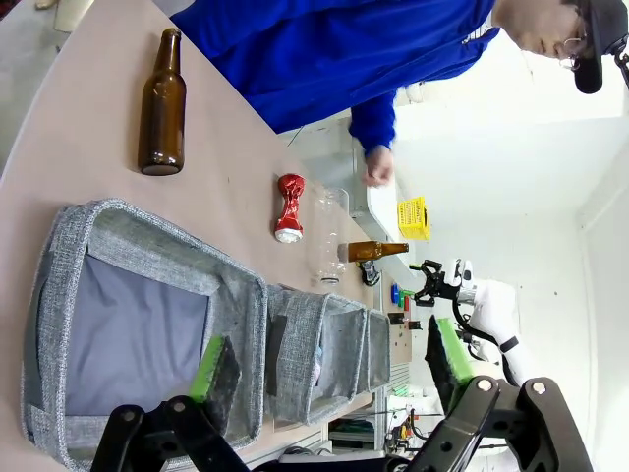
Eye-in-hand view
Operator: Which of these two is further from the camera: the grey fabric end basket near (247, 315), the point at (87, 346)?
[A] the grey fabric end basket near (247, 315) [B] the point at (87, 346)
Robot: A
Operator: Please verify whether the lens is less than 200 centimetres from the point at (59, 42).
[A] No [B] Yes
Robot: B
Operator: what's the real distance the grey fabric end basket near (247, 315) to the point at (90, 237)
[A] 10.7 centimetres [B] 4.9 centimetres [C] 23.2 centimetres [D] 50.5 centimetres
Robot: C
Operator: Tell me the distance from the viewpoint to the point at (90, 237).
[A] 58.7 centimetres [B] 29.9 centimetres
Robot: B
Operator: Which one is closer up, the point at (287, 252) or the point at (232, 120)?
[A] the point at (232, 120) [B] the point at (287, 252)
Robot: A
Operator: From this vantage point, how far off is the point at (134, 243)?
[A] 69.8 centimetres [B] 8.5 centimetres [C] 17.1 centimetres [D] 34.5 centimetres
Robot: D
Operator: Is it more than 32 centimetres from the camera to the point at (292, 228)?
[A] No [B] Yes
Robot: B
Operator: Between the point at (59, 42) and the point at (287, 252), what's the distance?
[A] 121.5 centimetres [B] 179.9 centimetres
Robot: A
